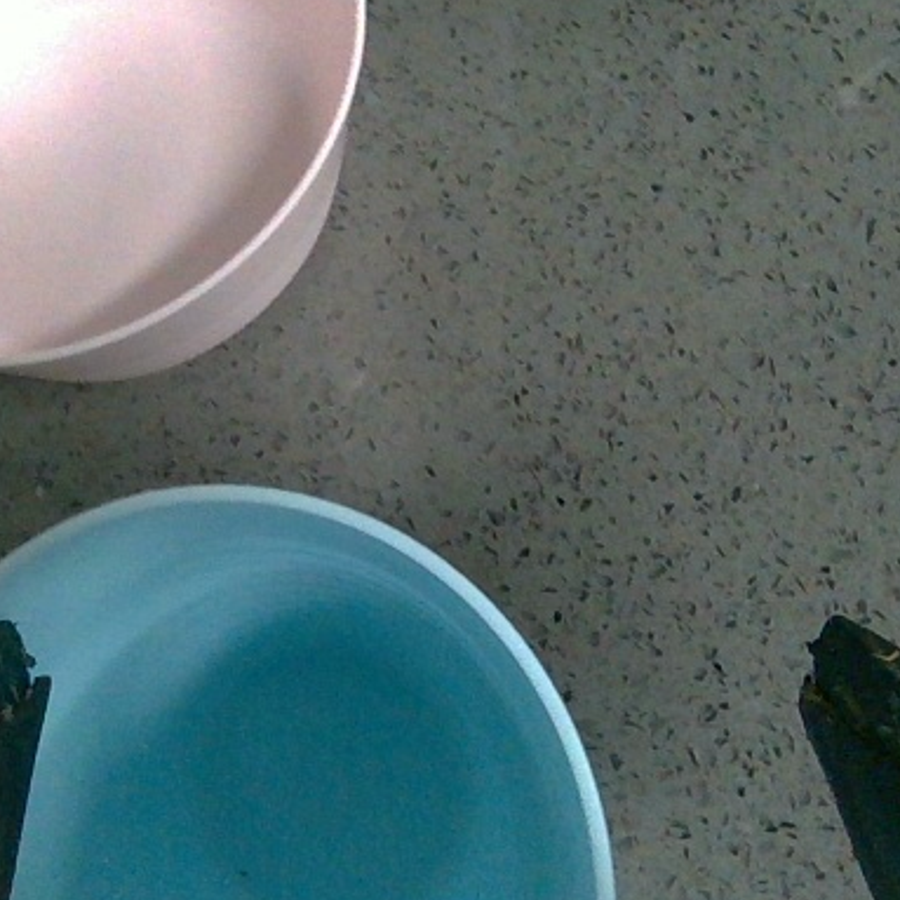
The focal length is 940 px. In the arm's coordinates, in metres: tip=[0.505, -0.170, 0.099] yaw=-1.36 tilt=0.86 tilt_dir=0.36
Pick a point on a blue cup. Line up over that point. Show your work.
Blue cup: pixel (313, 764)
Spot straight below the gripper: (426, 680)
Error right in the image ≈ -0.020 m
Error up in the image ≈ -0.014 m
Image right, in the arm's axes = (cos(yaw), sin(yaw)) = (cos(-1.36), sin(-1.36)) = (0.209, -0.978)
Image up, in the arm's axes = (-sin(yaw), cos(yaw)) = (0.978, 0.209)
Move = error right × image right + error up × image up = -0.020 × (0.209, -0.978) + (-0.014) × (0.978, 0.209) = (-0.018, 0.017) m
Target = tip + move = (0.505, -0.170) + (-0.018, 0.017) = (0.487, -0.153) m
Distance to move = √((-0.018)² + 0.017²) = 0.025 m
Lined up to begin with (within 0.02 m)? 0.025 ≥ 0.02, so no
